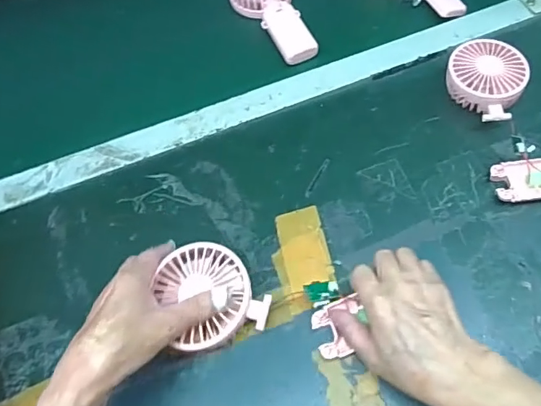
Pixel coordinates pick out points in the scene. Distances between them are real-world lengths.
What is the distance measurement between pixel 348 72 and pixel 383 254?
26.2cm

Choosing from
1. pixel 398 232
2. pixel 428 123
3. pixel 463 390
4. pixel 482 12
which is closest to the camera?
pixel 463 390

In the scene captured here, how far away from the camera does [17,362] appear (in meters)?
0.46

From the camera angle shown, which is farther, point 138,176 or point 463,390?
point 138,176

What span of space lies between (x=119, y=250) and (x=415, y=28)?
1.474 ft

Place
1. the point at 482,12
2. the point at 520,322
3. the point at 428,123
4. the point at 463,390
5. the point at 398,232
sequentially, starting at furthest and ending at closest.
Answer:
the point at 482,12, the point at 428,123, the point at 398,232, the point at 520,322, the point at 463,390

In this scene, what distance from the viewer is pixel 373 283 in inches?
14.71

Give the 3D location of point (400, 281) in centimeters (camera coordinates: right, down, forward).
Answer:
(10.5, 6.1, 36.0)

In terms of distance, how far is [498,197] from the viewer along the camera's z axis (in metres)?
0.44

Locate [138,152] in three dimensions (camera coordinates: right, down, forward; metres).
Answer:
(-0.147, -0.061, 0.543)

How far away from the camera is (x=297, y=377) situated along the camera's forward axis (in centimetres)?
41.4

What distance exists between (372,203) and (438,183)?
7.5 cm

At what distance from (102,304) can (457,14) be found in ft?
1.75

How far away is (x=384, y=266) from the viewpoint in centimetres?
38.3

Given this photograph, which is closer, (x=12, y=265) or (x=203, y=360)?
(x=203, y=360)

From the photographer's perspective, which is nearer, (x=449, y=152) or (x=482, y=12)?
(x=449, y=152)

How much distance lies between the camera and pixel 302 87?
55.0cm

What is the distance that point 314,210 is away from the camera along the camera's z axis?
477 millimetres

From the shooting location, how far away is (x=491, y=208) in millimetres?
444

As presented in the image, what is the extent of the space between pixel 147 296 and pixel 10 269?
0.20 m

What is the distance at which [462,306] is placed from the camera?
41.1cm

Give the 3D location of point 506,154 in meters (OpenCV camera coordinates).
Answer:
(0.258, -0.052, 0.463)

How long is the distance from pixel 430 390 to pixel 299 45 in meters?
0.42
